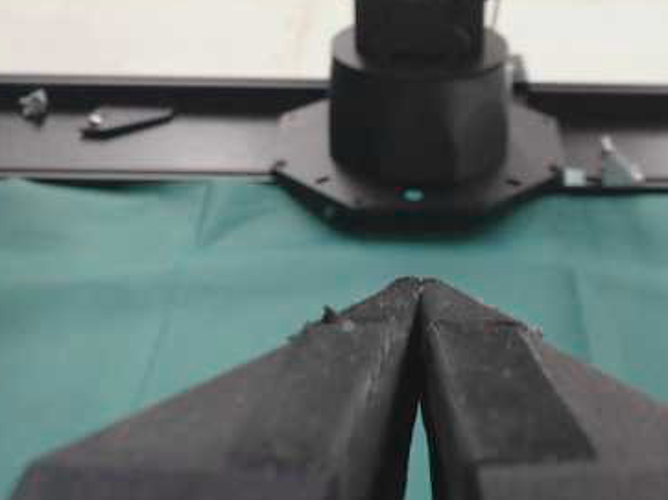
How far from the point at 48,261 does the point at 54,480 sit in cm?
57.1

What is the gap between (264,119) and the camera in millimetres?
787

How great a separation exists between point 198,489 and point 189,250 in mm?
584

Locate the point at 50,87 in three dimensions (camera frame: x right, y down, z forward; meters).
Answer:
(-0.189, -0.108, 0.798)

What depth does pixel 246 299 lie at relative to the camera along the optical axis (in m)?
0.602

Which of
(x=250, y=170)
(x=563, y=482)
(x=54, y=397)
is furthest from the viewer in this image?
(x=250, y=170)

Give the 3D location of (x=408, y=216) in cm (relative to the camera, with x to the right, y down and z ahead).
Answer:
(4.2, -1.9, 65.4)

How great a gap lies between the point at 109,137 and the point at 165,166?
0.201 feet

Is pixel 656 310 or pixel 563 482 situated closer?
pixel 563 482

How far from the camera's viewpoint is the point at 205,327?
0.579 meters

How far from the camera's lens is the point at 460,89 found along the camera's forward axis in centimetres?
65.4

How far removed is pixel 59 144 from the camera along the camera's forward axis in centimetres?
74.4

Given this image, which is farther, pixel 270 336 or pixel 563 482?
pixel 270 336

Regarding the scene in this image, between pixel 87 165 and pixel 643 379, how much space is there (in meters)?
0.356

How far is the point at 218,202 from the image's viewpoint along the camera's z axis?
0.681m

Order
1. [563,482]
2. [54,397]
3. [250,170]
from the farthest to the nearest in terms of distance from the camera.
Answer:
[250,170], [54,397], [563,482]

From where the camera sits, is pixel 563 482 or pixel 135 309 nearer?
pixel 563 482

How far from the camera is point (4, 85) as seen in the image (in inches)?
31.21

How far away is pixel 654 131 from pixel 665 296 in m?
0.220

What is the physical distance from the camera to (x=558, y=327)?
57.5 cm

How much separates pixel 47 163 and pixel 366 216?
0.203 m

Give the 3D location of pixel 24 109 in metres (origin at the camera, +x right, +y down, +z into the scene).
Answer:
(-0.201, -0.091, 0.780)

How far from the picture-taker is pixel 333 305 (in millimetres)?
594
